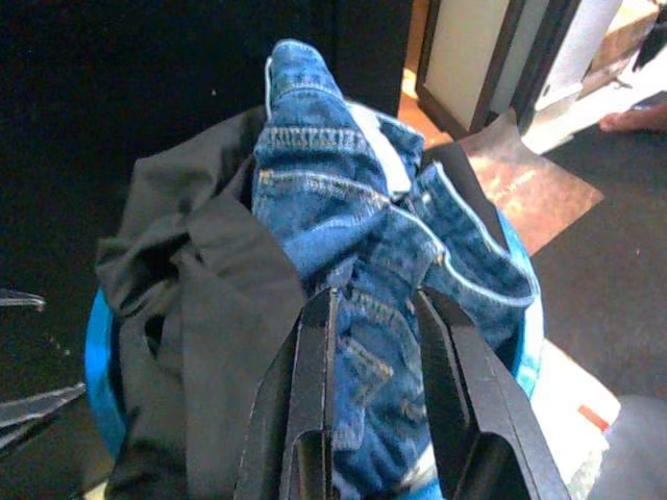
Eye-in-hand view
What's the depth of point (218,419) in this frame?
Point (218,419) sits about 15.4 centimetres away.
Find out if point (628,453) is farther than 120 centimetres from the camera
No
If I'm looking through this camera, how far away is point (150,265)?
About 26.5 centimetres from the camera.
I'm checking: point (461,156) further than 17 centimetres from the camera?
Yes
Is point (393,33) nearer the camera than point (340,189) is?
No
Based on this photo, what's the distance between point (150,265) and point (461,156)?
Best guess: 23.5 centimetres.
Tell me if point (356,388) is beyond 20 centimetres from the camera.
Yes
